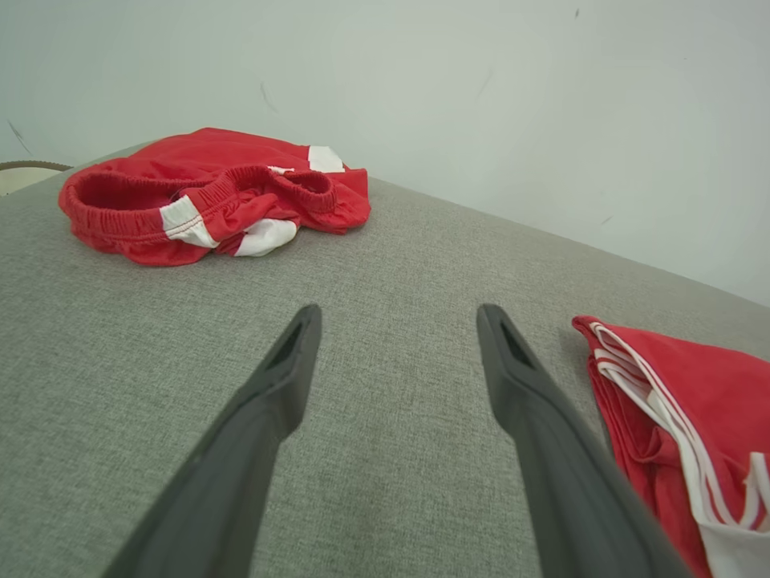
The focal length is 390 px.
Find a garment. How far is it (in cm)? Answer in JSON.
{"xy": [217, 191], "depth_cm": 23.3}
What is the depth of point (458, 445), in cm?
18.3
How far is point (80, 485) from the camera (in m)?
0.140
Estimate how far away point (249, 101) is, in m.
0.583
